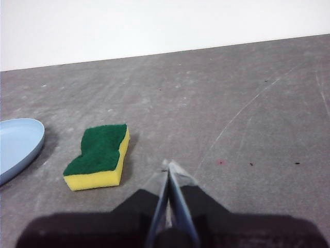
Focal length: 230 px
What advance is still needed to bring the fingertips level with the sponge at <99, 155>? 15.5 cm ahead.
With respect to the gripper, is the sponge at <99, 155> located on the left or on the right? The answer is left.
